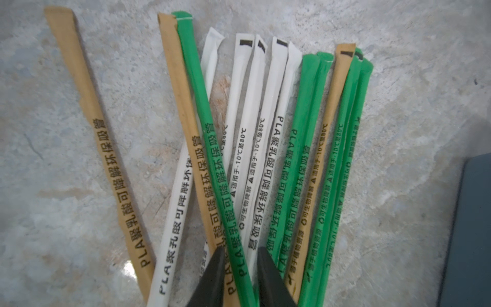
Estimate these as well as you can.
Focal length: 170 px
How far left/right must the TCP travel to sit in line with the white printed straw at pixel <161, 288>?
left by 1.8 in
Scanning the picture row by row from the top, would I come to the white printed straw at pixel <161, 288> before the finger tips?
no
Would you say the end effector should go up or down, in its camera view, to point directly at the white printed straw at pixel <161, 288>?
down
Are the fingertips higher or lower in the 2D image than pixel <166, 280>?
higher
